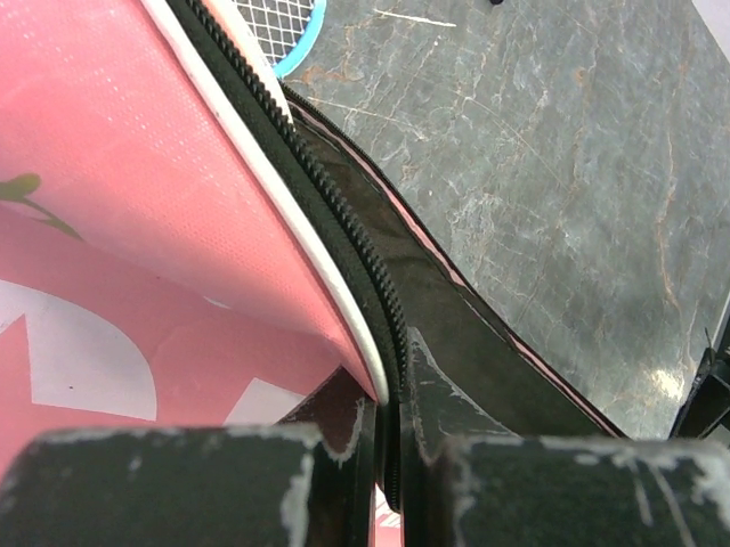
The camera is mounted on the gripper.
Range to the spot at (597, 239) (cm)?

39.5

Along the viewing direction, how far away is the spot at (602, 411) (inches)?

14.4

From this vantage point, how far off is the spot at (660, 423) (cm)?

39.3

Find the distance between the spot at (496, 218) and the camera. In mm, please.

349

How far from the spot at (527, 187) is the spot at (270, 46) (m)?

0.206

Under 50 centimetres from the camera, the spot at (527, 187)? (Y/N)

Y

